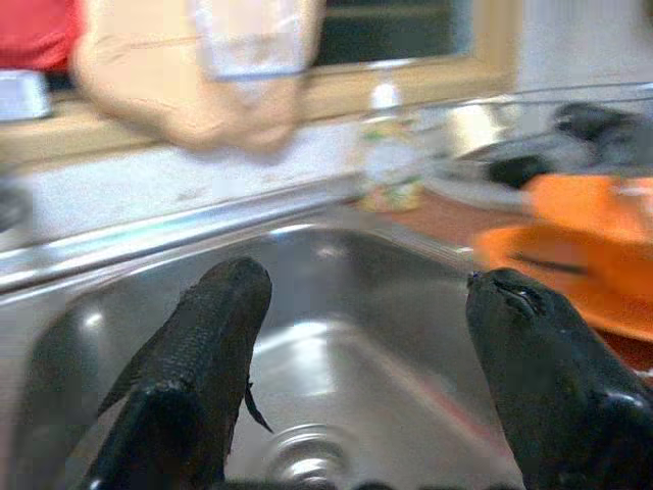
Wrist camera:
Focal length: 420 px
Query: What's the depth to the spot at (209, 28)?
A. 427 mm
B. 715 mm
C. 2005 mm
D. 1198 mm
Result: A.
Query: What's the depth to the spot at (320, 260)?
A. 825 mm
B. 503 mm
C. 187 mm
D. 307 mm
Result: B.
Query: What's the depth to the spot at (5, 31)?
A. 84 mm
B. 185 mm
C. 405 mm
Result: C.
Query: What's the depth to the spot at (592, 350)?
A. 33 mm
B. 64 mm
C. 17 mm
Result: B.
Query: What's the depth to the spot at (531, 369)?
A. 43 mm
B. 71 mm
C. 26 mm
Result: B.
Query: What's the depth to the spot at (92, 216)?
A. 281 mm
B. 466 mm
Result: B.
